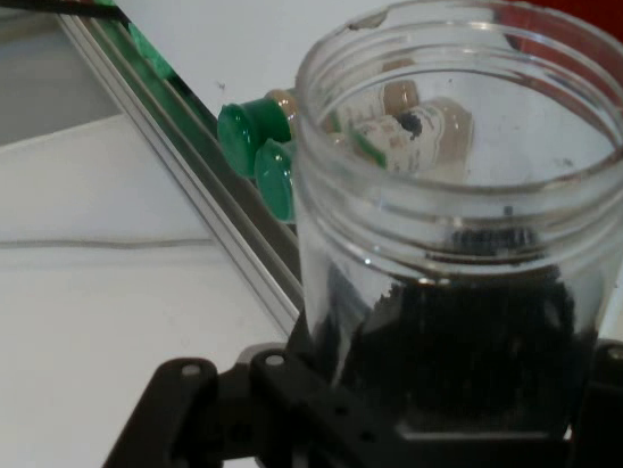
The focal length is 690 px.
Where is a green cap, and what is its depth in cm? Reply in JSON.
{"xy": [246, 125], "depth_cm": 32.6}
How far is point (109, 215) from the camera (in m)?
0.808
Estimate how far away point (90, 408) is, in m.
0.637
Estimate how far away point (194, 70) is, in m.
0.625
